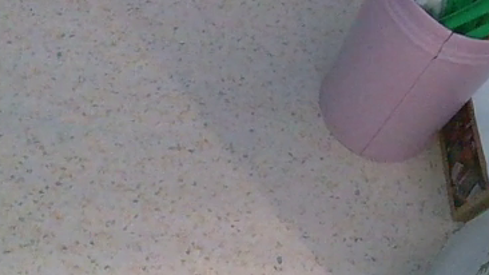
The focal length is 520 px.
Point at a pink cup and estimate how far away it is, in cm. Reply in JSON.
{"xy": [402, 76], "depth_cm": 33.8}
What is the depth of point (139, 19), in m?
0.438
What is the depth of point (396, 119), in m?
0.376
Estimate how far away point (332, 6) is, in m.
0.499
